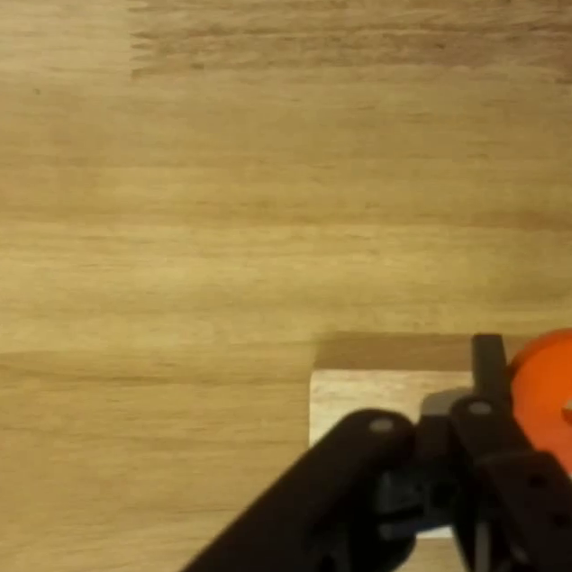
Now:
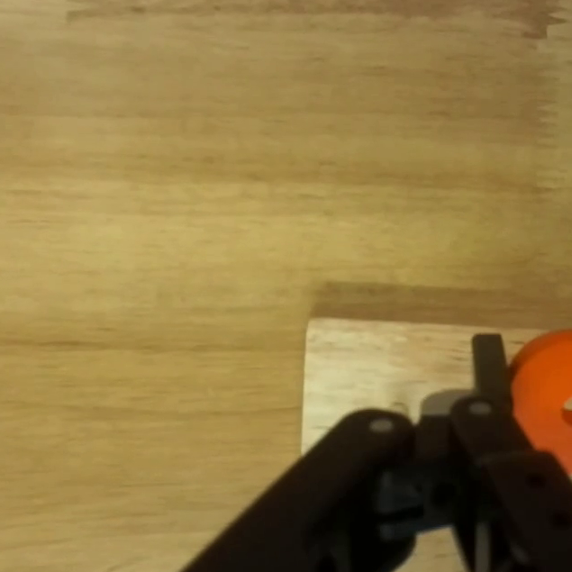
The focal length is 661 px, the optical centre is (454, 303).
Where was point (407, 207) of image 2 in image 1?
[449, 245]
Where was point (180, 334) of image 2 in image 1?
[236, 368]
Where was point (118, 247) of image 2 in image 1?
[179, 287]
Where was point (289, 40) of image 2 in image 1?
[338, 91]
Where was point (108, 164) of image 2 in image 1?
[170, 210]
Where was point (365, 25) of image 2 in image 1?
[408, 76]
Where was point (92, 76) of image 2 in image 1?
[155, 128]
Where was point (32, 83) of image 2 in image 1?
[100, 136]
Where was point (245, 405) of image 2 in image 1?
[297, 434]
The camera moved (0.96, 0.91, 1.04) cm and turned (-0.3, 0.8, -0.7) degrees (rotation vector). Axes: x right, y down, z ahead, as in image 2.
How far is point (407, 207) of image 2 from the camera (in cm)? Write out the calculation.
Same point in image 1: (449, 245)
Lens distortion: small
Corrected for the turn = (449, 245) rotated by (0.3, -0.8, 0.7) degrees = (440, 241)
Parallax in y = 241 - 207 = 34 px
Pixels from centre = 241 - 303 = -62 px
Depth = (focal length * move down - pixels from centre * move ahead) / parallax = (661 * 0.91 - (-62) * 1.04) / 34 = (601.51 - (-64.48)) / 34 = 665.99 / 34 = 19.6 cm
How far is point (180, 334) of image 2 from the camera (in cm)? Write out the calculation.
Same point in image 1: (236, 368)
Lens distortion: small
Corrected for the turn = (236, 368) rotated by (0.3, -0.8, 0.7) degrees = (225, 362)
Parallax in x = 225 - 180 = 45 px
Pixels from centre = 225 - 454 = -229 px
Depth = (focal length * move right - pixels from centre * move ahead) / parallax = (661 * 0.96 - (-229) * 1.04) / 45 = (634.56 - (-238.16)) / 45 = 872.72 / 45 = 19.4 cm
